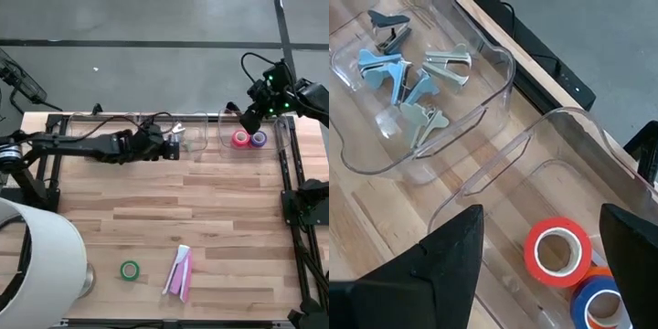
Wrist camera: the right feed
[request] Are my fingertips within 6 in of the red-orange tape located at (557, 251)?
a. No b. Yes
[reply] a.
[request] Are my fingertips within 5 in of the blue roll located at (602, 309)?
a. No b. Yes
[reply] a.
